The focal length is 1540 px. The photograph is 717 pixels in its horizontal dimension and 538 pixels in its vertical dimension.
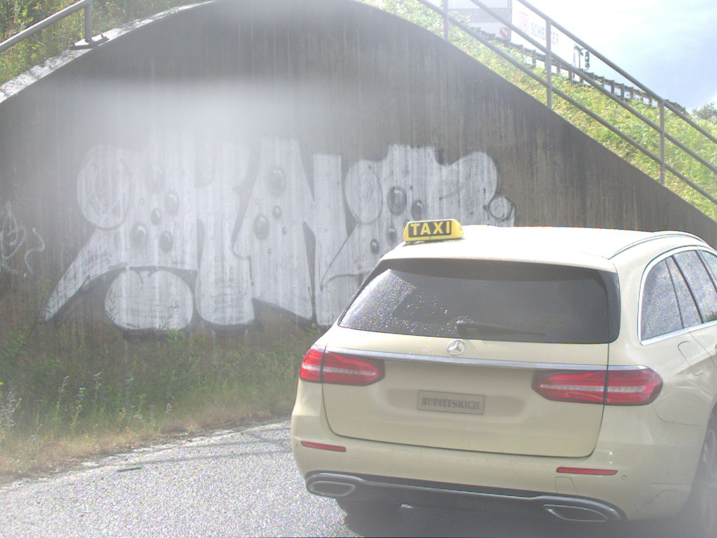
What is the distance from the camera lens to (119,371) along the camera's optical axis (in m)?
11.8

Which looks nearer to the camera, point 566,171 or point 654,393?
point 654,393

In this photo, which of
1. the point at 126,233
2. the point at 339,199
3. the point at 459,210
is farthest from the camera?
the point at 459,210

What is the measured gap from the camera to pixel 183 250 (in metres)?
13.7

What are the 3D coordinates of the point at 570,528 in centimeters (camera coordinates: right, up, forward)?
(85, -103, 613)

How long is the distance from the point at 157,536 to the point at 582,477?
2308 mm

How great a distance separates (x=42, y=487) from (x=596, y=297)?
12.1 ft

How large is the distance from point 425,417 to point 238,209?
26.7 ft

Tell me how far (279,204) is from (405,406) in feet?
27.9

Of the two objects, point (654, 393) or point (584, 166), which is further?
point (584, 166)

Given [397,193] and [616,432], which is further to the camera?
[397,193]

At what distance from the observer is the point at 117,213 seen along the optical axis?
13.1 meters

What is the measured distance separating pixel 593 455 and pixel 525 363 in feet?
1.50

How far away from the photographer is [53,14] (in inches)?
572

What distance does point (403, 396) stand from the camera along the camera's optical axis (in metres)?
6.50

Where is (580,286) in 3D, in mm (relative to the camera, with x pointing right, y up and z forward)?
(942, -73, 6500)

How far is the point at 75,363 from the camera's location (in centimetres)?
1244

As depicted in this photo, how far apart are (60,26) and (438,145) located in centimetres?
456

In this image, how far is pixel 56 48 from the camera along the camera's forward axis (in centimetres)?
1334

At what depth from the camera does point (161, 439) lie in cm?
1015

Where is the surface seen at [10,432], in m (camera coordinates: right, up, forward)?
(-2.46, -1.15, 10.88)

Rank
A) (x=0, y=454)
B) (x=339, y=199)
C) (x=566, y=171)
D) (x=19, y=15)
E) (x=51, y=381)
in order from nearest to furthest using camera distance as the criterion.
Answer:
(x=0, y=454)
(x=51, y=381)
(x=19, y=15)
(x=339, y=199)
(x=566, y=171)

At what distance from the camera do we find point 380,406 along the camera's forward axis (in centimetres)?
655
